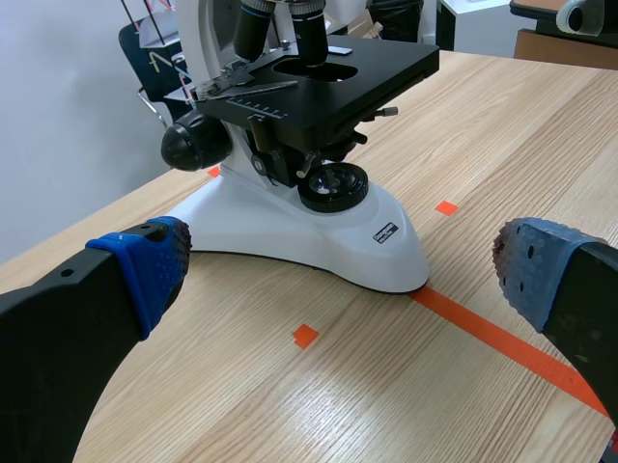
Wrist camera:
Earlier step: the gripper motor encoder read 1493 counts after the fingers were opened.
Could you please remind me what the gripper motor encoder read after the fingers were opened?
1493 counts
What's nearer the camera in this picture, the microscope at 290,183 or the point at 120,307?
Closer: the point at 120,307
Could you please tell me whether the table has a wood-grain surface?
Yes, it does.
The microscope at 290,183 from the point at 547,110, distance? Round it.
I get 0.41 metres.
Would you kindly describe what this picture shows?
A white and black microscope stands on a light wood-grain table marked with orange tape, with two dark gripper fingers with blue tips reaching in from the sides.
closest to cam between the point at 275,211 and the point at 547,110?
The point at 275,211 is closest.
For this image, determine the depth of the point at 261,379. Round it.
Looks like 0.31 metres.
